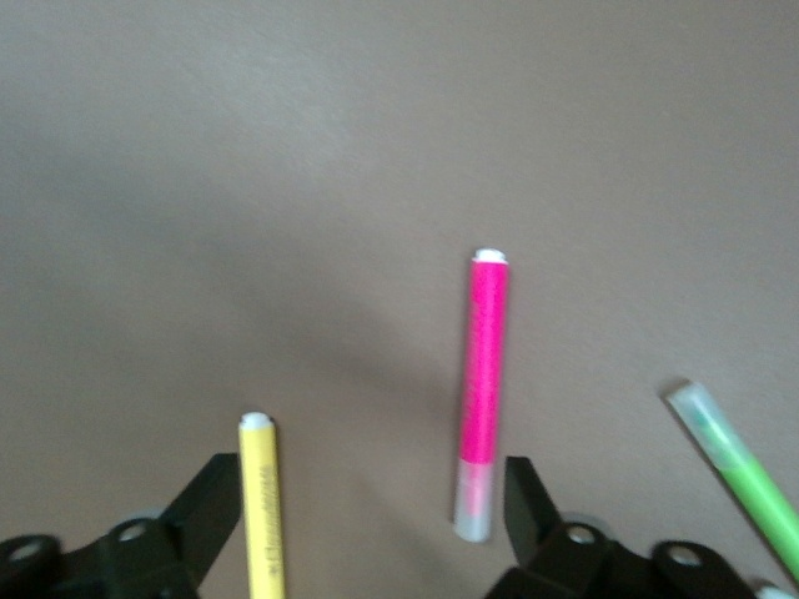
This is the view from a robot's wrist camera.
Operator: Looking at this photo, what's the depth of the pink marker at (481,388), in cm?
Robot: 21.8 centimetres.
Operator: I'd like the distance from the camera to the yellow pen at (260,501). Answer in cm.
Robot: 23.2 centimetres.
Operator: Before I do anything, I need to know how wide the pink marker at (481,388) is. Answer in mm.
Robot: 16 millimetres.
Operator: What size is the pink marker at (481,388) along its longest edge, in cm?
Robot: 13.4 centimetres.
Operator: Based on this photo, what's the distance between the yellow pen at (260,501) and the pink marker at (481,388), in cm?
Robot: 11.9 centimetres.
